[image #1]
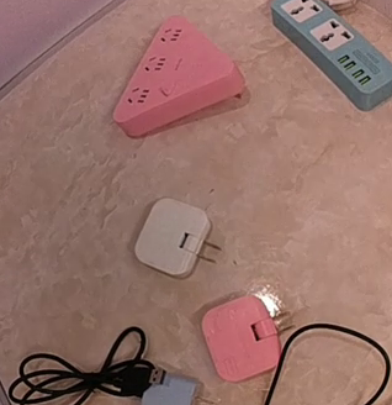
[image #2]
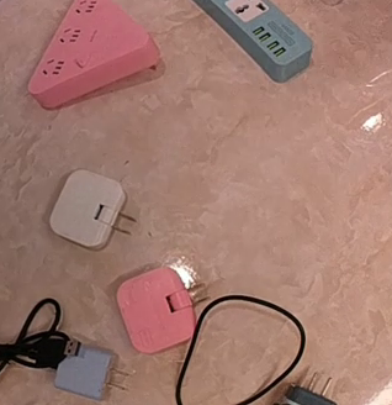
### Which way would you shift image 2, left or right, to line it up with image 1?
Right.

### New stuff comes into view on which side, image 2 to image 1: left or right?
Left.

